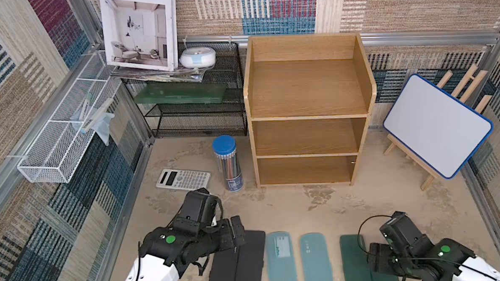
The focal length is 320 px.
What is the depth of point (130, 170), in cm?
115.8
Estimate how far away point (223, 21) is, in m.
0.925
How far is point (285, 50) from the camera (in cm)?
95.2
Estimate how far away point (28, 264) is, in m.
0.700
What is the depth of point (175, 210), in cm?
102.4
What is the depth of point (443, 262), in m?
0.562
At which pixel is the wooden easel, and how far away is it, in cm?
(477, 79), 88.4 cm
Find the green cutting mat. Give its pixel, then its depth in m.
(152, 92), 1.013 m
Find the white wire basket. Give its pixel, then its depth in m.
(53, 157), 0.713 m
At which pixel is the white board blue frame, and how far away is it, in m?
(451, 133), 0.892 m
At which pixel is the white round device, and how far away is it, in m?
(197, 57), 0.887 m
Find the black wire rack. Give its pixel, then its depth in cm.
(207, 107), 118.2 cm
